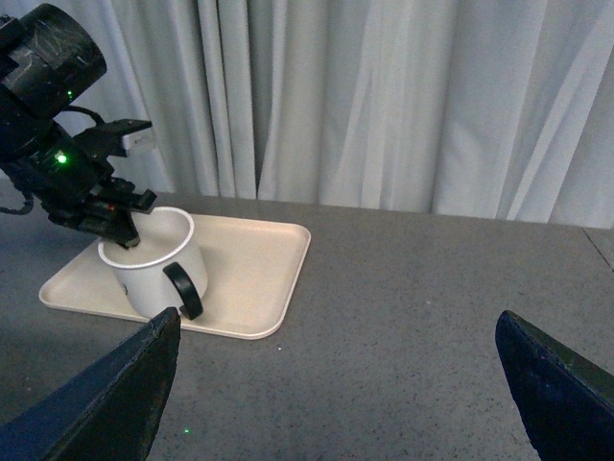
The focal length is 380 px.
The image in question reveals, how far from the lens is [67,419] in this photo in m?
0.062

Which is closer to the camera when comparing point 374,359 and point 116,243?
point 374,359

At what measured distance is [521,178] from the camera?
1.792 ft

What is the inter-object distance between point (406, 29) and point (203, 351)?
454 millimetres

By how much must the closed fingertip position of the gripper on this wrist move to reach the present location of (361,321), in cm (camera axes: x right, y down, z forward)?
(5.2, 7.4, 32.7)

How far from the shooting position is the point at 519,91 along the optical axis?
0.467m

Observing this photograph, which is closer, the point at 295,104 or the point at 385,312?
the point at 385,312

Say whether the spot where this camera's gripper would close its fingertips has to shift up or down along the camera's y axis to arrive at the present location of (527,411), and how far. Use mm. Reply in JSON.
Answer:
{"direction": "down", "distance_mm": 18}

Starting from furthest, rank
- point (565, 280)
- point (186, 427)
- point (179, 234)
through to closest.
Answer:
point (565, 280) → point (179, 234) → point (186, 427)

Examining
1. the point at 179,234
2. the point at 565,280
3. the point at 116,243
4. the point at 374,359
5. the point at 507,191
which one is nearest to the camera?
the point at 374,359

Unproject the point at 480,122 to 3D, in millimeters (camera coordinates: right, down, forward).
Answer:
(233, -152, 512)

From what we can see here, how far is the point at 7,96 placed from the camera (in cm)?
27.7

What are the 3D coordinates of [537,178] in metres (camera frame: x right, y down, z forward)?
(0.330, -0.082, 0.543)

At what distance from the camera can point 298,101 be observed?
1.889ft

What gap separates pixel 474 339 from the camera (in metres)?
0.402

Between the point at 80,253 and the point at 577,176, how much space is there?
28.36 inches

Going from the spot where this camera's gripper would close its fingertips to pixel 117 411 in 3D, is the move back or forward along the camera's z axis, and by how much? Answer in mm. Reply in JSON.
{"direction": "back", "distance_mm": 29}

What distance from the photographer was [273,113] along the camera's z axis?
0.574 metres

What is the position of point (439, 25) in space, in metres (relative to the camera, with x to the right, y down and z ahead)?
(0.171, -0.270, 0.488)

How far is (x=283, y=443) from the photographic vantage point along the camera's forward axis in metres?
0.313

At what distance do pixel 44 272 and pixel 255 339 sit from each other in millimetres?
325

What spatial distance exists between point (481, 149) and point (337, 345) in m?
0.345

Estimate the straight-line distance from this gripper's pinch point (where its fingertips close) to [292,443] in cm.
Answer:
26.0

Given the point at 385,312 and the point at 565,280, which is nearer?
the point at 385,312

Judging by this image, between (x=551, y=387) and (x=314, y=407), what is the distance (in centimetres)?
29.1

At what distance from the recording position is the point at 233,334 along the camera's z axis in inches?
16.00

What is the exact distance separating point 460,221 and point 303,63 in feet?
1.125
